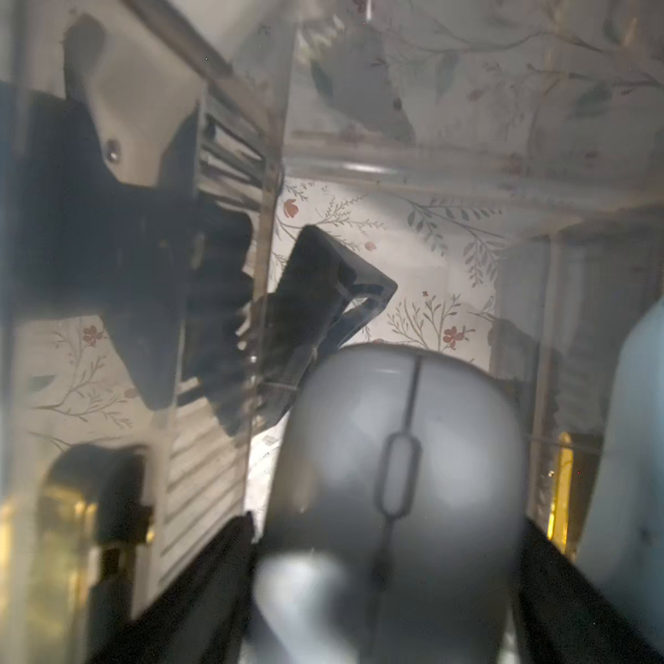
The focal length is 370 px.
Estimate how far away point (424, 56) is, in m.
0.237
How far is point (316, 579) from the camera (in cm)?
7.7
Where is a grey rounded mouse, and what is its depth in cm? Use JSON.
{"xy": [334, 598], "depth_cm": 7.6}
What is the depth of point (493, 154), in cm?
24.1
